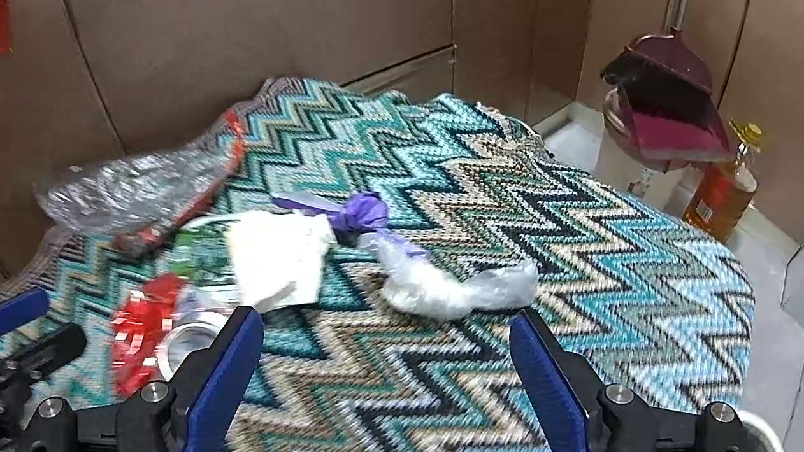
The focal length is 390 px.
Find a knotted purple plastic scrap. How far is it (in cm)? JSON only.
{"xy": [364, 214], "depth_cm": 27.9}
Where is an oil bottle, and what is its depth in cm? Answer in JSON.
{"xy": [718, 216], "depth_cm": 71.8}
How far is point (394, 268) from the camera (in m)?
0.234
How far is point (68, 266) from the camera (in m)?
0.291
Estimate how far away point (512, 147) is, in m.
0.341
